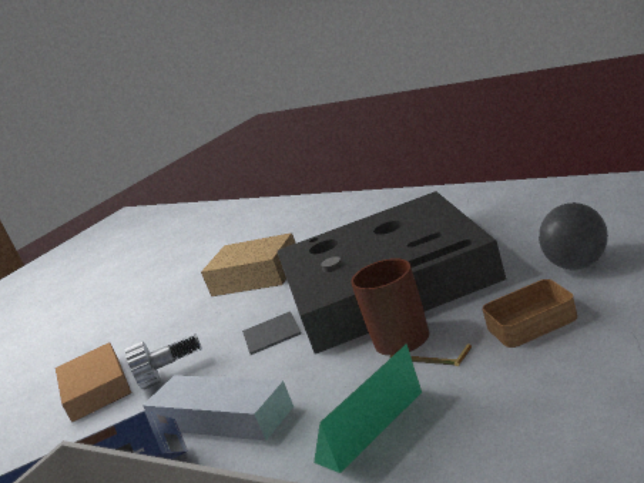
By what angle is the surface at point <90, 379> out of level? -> 0 degrees
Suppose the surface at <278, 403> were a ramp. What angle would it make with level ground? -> 90 degrees
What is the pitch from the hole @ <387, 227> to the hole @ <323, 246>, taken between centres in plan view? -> 3.1 in
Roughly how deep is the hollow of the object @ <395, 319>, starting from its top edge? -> 2.8 in
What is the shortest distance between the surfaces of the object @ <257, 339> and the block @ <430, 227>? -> 0.2 in
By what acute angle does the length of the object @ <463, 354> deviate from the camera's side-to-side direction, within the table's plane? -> 35 degrees
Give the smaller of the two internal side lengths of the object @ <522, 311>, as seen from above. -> 2.0 in
